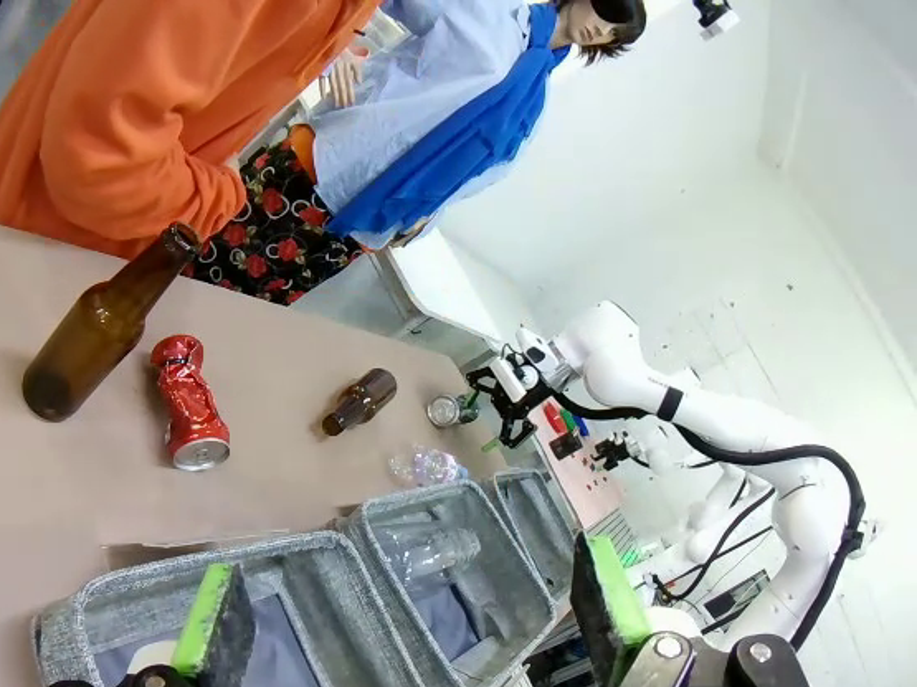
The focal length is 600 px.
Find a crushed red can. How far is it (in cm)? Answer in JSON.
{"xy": [199, 436], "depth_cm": 48.8}
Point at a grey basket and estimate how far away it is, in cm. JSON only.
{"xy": [499, 587], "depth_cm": 77.1}
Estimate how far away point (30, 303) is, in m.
0.457
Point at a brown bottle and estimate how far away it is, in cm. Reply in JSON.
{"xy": [103, 326], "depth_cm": 36.5}
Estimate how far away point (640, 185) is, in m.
2.964
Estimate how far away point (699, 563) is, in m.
1.877
